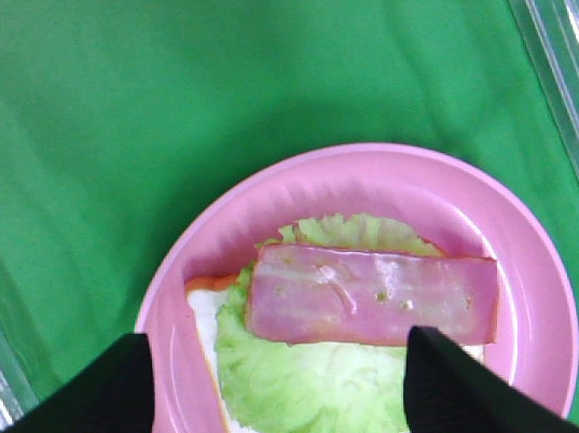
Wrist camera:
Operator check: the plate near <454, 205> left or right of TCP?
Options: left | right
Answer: right
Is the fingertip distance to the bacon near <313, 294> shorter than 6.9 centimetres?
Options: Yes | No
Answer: No
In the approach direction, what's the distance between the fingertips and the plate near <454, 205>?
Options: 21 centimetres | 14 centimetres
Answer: 14 centimetres
